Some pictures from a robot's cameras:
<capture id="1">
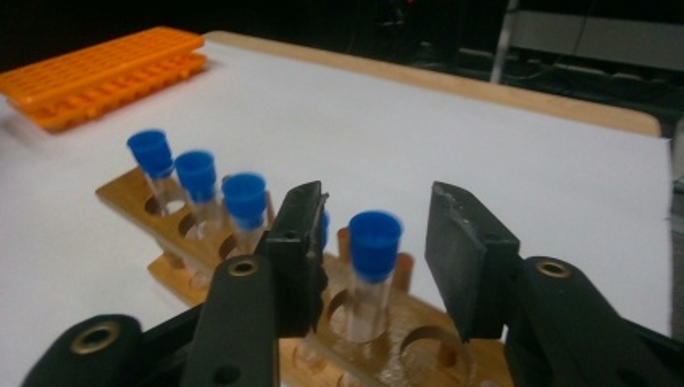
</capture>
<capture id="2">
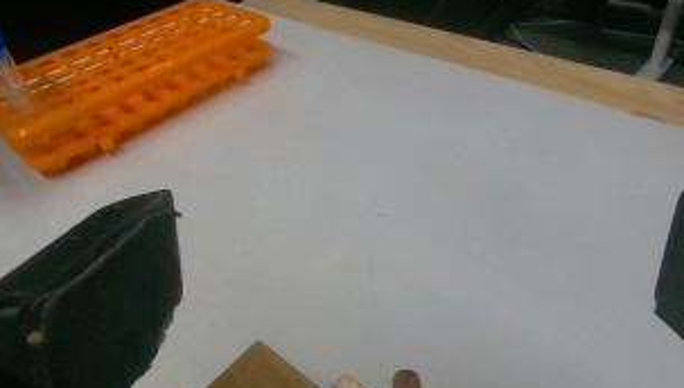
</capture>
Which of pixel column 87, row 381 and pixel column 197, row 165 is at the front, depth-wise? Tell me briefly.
Closer: pixel column 87, row 381

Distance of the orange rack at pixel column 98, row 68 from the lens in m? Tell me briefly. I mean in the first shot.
0.447 m or so.

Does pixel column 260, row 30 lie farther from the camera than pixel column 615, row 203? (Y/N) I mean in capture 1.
Y.

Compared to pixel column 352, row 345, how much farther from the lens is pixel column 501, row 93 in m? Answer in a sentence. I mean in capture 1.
Pixel column 501, row 93 sits 0.347 m further back.

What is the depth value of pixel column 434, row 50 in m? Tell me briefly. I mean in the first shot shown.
2.020 m or so.

